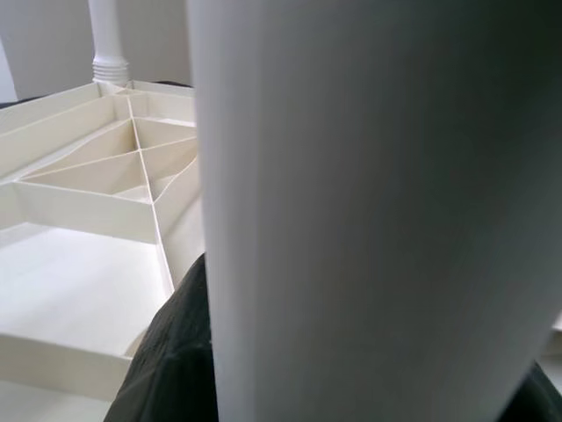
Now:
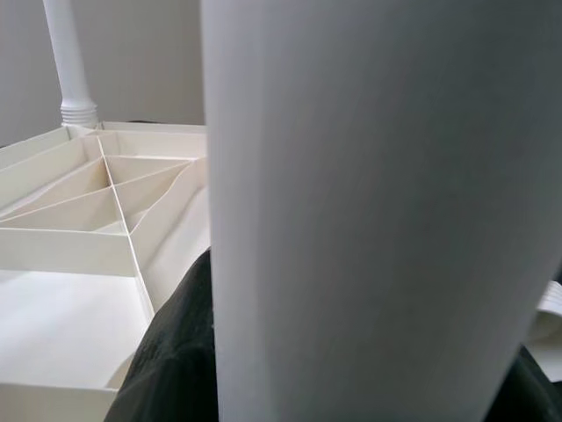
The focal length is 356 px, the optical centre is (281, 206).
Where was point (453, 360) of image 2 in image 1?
out of view
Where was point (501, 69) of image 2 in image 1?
out of view
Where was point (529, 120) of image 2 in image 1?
out of view
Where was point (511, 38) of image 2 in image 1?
out of view
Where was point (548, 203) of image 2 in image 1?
out of view
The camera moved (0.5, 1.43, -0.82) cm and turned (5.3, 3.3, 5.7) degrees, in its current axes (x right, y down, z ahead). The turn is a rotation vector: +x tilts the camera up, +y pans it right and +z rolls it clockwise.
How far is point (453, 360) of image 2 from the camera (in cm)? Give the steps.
In image 1: out of view, so can't triangulate
Depth by eye ~ 6.1 cm
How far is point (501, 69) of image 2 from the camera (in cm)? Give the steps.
In image 1: out of view, so can't triangulate
Depth by eye ~ 4.6 cm
